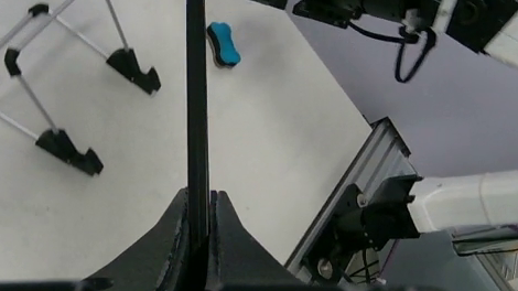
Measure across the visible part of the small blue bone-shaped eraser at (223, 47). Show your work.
Physical size ≈ 7.5 cm
Edges: (215, 22), (230, 67)
Size in pixels = √((230 - 215)² + (67 - 22)²) = 47 px
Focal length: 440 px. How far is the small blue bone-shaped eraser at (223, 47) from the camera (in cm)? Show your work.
Depth = focal length × physical size / size in pixels = 440 × 7.5 / 47 = 70.2 cm
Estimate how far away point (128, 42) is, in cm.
58.6
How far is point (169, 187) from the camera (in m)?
0.543
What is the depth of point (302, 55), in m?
0.809
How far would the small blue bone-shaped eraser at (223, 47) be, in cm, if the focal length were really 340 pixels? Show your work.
Depth = focal length × physical size / size in pixels = 340 × 7.5 / 47 = 54.3 cm
